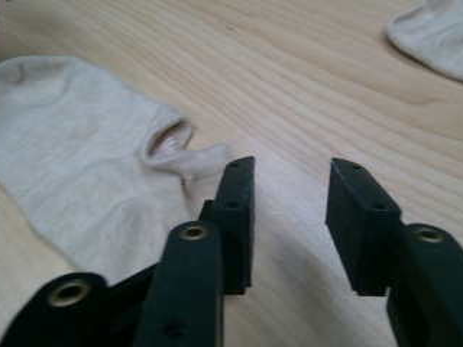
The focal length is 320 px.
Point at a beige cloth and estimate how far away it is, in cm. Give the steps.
Pixel: (77, 142)
Edges: (32, 226), (131, 90)
Size in the image = sqrt((131 - 32)^2 + (226 - 90)^2) = 168 px
True size ≈ 8.7 cm
Depth = focal length * true size / size in the image = 320 * 8.7 / 168 = 16.6 cm
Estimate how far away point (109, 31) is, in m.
0.22
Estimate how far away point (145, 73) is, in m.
0.19
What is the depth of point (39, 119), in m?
0.17
